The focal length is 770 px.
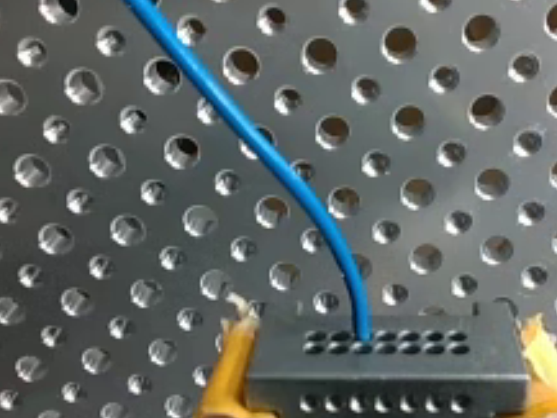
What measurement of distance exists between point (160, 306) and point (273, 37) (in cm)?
8.5

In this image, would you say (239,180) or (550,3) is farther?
(239,180)

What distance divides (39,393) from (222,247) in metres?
0.077

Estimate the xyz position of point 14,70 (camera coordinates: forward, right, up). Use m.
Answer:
(0.204, -0.065, 0.034)

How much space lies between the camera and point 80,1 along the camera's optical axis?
0.644 ft

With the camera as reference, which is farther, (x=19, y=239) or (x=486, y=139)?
(x=19, y=239)

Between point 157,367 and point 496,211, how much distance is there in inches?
4.35

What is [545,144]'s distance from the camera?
0.197m

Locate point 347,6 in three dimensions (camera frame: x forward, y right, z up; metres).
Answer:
(0.193, 0.017, 0.050)

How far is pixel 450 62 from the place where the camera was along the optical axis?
19.2 cm

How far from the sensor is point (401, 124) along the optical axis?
20.6 centimetres

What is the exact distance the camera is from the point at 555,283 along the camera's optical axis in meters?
0.212

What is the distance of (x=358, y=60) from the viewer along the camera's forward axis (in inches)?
7.64

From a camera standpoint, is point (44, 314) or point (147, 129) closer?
point (147, 129)

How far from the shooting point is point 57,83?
0.670ft

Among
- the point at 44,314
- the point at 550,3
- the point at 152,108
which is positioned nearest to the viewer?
the point at 550,3

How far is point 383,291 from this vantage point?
0.219 meters

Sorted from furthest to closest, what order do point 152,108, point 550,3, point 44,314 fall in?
point 44,314
point 152,108
point 550,3

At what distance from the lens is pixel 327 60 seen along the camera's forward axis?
0.658ft

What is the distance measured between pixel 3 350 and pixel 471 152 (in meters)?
0.148

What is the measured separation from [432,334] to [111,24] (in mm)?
120

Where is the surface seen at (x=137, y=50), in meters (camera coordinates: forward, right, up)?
(0.199, -0.034, 0.039)

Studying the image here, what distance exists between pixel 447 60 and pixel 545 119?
30mm
